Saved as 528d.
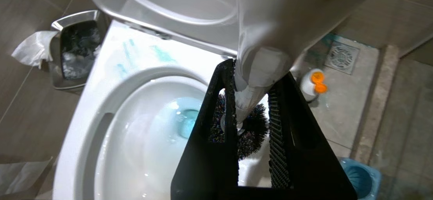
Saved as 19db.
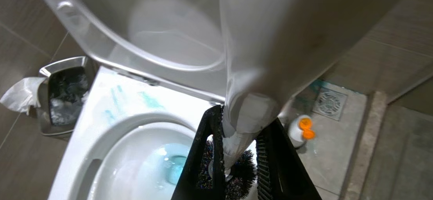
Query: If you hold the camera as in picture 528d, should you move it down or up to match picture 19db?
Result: up
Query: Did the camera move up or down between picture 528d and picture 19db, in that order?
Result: up
